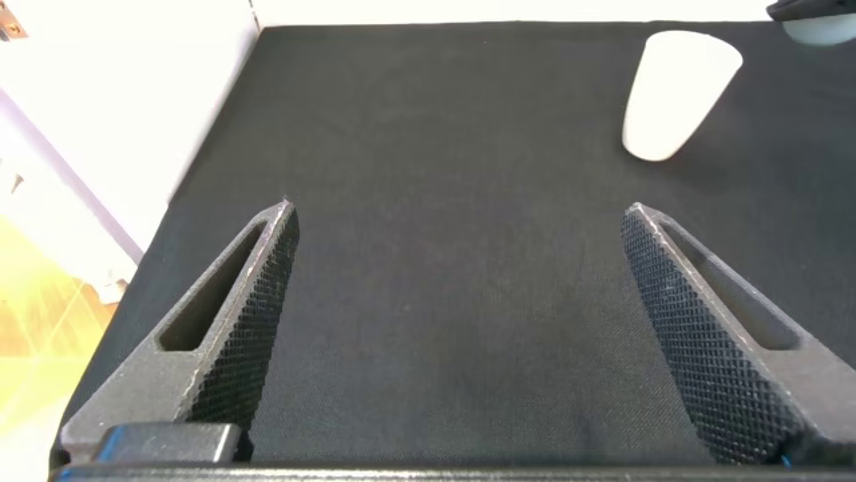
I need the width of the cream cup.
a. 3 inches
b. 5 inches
a
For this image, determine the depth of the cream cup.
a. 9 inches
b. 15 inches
b
